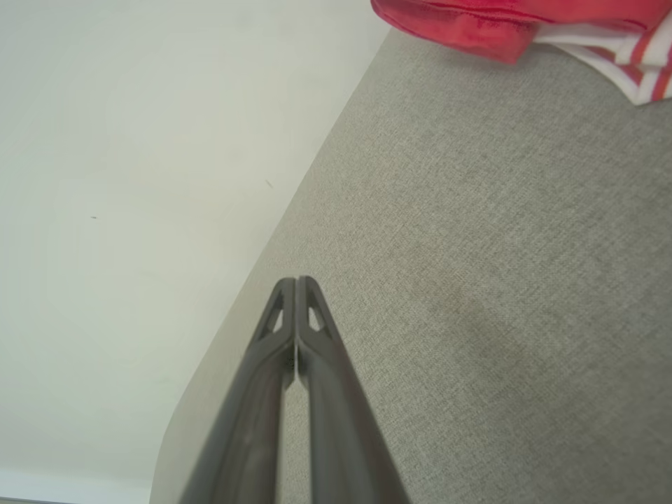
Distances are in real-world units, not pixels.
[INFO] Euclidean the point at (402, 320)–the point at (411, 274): 0.027 metres
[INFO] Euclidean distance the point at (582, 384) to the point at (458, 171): 0.126 metres
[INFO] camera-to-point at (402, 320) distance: 0.192 metres
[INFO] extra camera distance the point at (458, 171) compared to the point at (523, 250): 0.052 metres
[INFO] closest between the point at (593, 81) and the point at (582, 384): The point at (582, 384)
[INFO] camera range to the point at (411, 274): 0.201 metres
